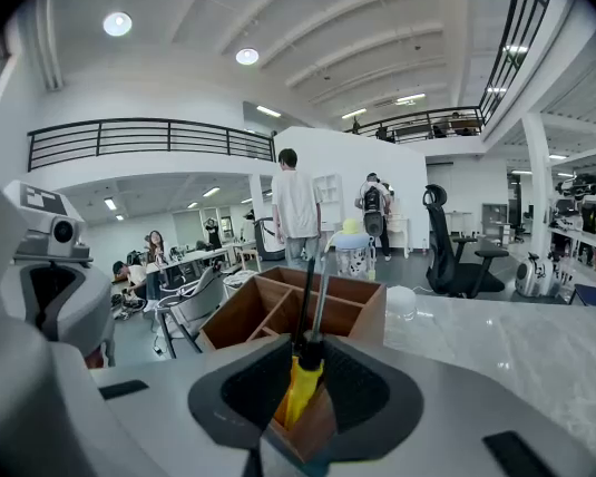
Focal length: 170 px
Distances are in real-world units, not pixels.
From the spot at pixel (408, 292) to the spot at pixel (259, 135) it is 541.0 cm.
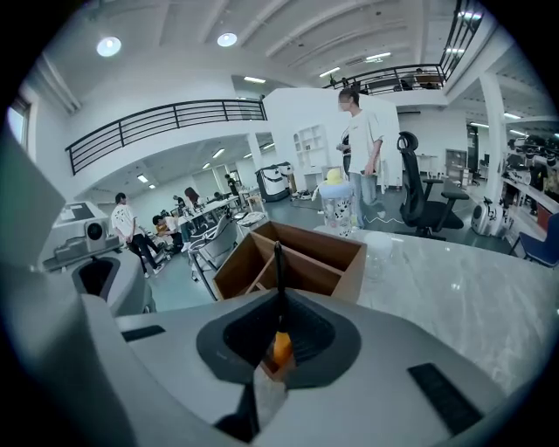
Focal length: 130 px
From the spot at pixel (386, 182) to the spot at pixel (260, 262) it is 370.1 cm.
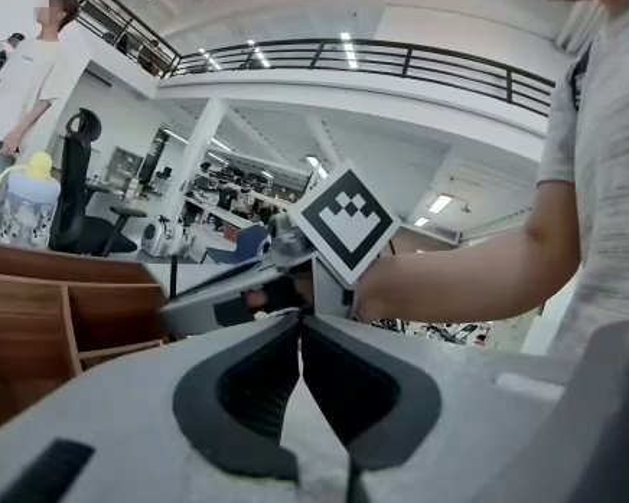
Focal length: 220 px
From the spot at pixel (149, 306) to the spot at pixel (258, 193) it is 251.9 cm.
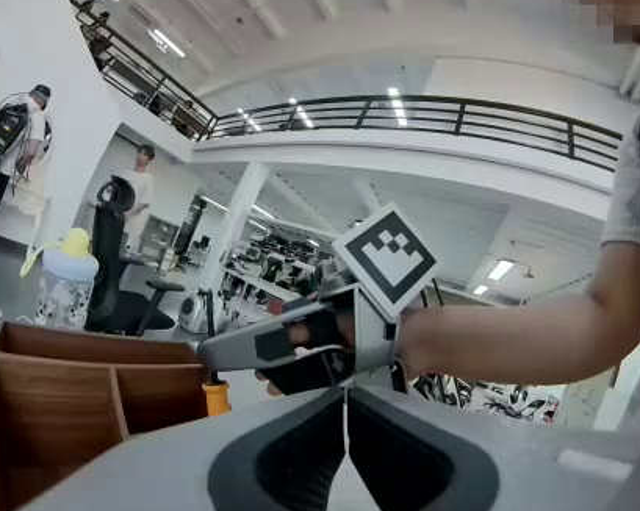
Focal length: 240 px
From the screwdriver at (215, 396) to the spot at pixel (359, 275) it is 13.8 cm.
